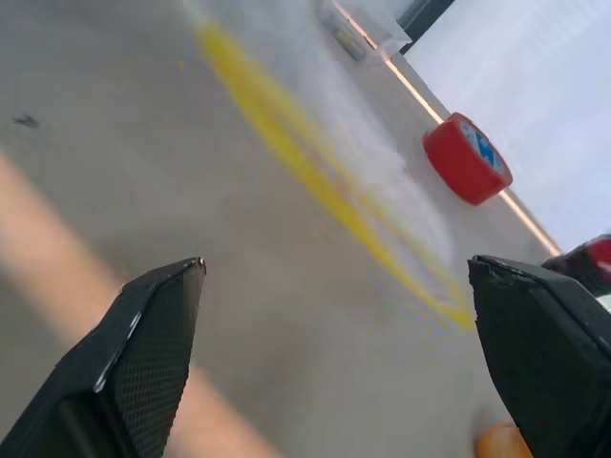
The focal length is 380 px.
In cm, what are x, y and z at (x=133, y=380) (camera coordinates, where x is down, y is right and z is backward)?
(2.5, -2.7, -6.1)

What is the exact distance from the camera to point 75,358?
59 millimetres

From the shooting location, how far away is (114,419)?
57 millimetres

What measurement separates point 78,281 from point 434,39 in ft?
2.76

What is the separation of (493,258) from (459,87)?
2.557 ft

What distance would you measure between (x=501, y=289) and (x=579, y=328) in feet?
0.07

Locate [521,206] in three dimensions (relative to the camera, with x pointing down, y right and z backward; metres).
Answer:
(-0.035, 0.352, -0.591)

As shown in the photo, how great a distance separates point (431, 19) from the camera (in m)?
0.76

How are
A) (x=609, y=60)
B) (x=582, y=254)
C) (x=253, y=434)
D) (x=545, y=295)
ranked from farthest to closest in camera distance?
(x=609, y=60)
(x=582, y=254)
(x=253, y=434)
(x=545, y=295)

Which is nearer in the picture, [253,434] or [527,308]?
[527,308]

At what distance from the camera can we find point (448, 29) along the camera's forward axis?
2.468 ft

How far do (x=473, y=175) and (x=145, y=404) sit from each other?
0.41 metres

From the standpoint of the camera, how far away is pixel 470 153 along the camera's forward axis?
0.40 m

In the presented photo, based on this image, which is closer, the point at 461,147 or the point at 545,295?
the point at 545,295

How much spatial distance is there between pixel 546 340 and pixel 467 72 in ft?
2.65

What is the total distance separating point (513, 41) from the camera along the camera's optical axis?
0.69m

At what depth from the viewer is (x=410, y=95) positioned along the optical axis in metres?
0.54

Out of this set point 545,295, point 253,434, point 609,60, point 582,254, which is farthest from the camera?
point 609,60

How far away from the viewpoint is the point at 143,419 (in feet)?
0.21

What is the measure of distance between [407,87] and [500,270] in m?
0.53

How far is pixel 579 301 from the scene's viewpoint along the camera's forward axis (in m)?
0.07

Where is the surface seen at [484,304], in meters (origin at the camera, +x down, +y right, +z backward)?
(0.018, 0.044, -0.089)

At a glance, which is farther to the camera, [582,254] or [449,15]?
[449,15]
